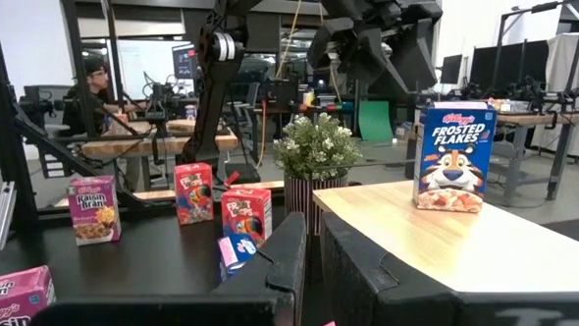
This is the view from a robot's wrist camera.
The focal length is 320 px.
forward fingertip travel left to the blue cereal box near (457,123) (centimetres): 27.7
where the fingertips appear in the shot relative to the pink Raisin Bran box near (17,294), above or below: above
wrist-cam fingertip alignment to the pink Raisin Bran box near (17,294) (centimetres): left by 24.2, then down by 13.0
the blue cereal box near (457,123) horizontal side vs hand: right
